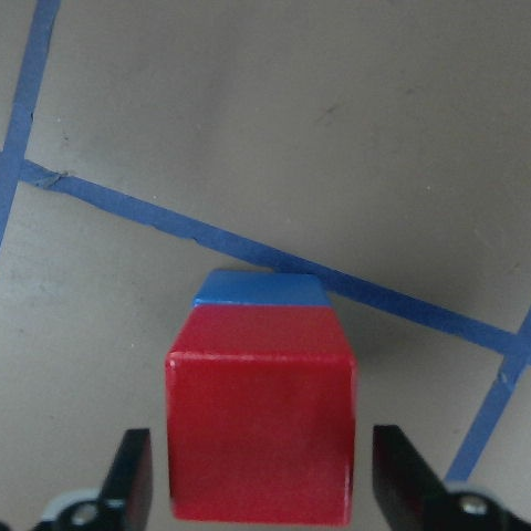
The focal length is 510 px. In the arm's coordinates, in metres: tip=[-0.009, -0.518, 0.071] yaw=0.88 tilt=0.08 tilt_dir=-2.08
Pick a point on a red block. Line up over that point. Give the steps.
Red block: pixel (260, 376)
Spot straight below the gripper: (260, 450)
Error right in the image ≈ 0.001 m
Error up in the image ≈ 0.032 m
Image right, in the arm's axes = (cos(yaw), sin(yaw)) = (cos(0.88), sin(0.88)) = (0.637, 0.771)
Image up, in the arm's axes = (-sin(yaw), cos(yaw)) = (-0.771, 0.637)
Move = error right × image right + error up × image up = 0.001 × (0.637, 0.771) + 0.032 × (-0.771, 0.637) = (-0.024, 0.021) m
New position = tip + move = (-0.009, -0.518) + (-0.024, 0.021) = (-0.033, -0.497) m
Distance to move = √((-0.024)² + 0.021²) = 0.032 m
Lined up to begin with (within 0.02 m)? 0.032 ≥ 0.02, so no
